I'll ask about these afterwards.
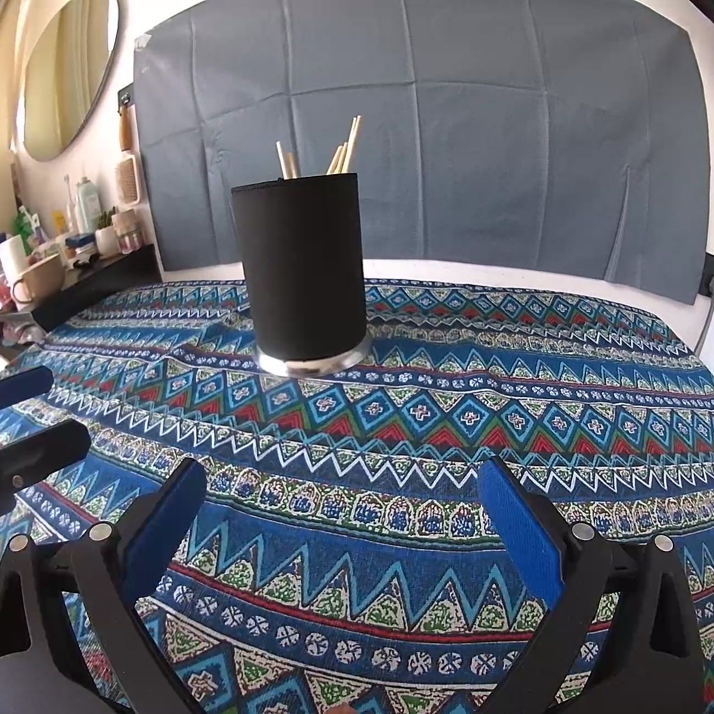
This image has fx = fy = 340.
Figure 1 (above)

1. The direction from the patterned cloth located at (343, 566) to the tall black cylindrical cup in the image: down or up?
up
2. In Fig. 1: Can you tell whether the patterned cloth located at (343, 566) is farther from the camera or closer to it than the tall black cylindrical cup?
closer
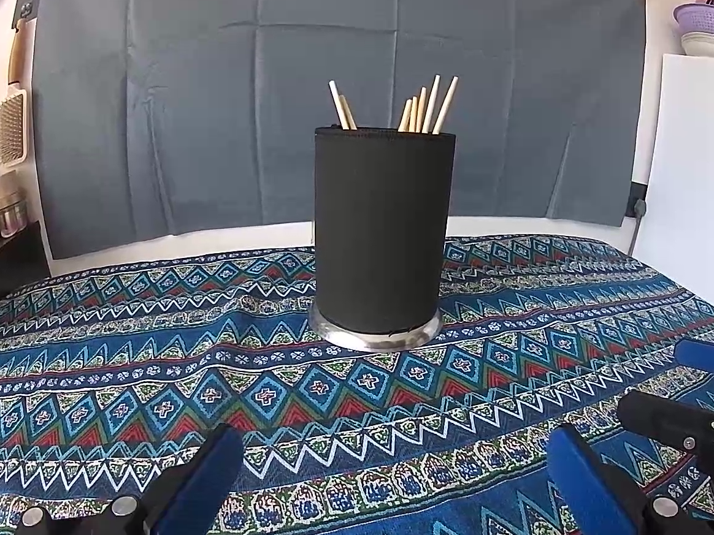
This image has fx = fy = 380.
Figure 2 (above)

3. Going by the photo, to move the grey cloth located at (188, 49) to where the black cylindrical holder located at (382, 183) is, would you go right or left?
right
